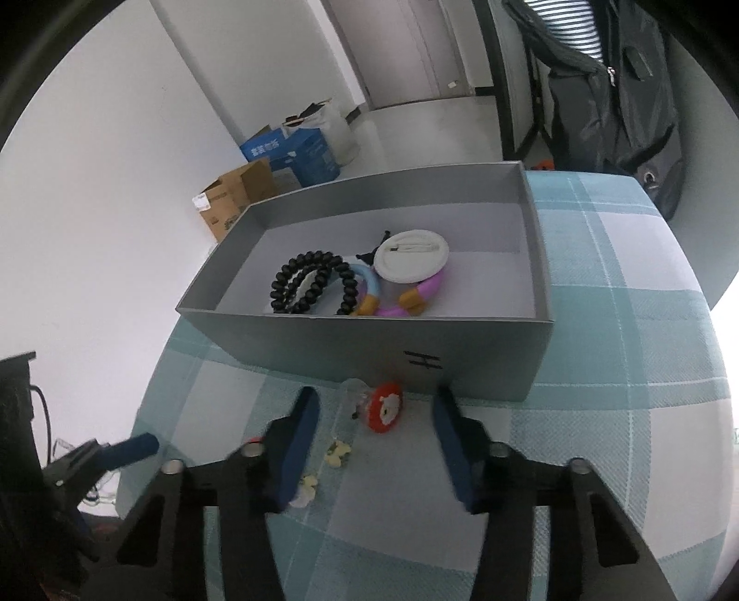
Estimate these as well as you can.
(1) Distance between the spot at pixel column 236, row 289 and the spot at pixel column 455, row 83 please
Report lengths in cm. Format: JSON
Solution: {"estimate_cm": 237.5}
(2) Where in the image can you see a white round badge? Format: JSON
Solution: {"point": [411, 256]}
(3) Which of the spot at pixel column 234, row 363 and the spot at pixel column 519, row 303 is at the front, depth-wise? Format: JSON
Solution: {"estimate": "spot at pixel column 519, row 303"}
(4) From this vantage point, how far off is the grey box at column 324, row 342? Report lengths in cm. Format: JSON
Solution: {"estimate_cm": 10.6}
